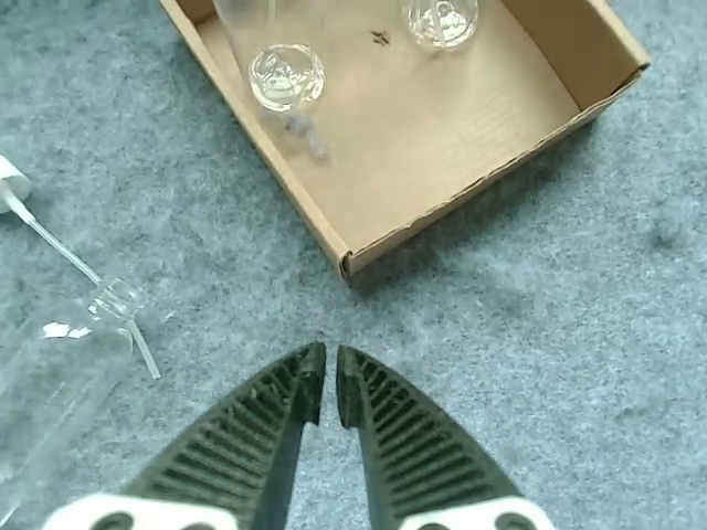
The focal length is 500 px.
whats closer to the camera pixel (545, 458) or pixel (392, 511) pixel (392, 511)
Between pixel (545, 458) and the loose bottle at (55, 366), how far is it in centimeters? around 21.5 cm
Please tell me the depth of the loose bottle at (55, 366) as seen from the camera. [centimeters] around 21.7 cm
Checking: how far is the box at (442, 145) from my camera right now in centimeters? around 23.6 cm
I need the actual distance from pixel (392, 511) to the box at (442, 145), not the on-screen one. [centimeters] around 18.8 cm
